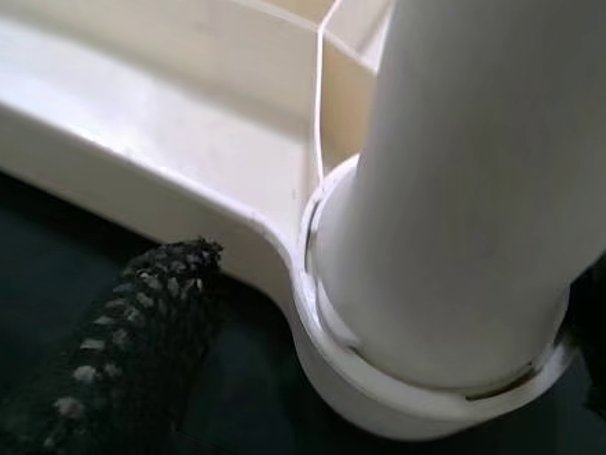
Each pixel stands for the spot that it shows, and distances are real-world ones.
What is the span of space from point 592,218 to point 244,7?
133mm

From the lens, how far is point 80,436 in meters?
0.057

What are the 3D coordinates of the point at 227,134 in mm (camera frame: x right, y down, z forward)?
(-23, -29, 175)

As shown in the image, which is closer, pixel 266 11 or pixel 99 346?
pixel 99 346

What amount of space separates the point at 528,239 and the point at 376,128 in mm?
21

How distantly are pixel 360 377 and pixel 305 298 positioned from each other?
0.015 m

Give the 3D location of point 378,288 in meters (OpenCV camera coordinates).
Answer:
(0.010, 0.008, 0.074)

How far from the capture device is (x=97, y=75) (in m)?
0.189

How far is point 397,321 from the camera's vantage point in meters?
0.075

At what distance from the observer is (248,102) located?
0.180 metres

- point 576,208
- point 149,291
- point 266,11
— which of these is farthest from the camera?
point 266,11

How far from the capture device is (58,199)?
0.172 m

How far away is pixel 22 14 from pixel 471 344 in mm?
196

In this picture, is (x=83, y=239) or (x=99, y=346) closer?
(x=99, y=346)

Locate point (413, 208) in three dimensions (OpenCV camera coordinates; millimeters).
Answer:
(12, -2, 61)

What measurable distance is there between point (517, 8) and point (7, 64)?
188 millimetres

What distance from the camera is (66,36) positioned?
0.196 m

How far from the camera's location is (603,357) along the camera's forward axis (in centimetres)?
7.5

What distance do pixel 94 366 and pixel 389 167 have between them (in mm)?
40

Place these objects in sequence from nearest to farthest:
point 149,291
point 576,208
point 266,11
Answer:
point 576,208, point 149,291, point 266,11

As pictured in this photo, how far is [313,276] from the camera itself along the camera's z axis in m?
0.088

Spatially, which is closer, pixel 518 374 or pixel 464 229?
pixel 464 229

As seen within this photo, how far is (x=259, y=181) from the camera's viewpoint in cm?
16.4
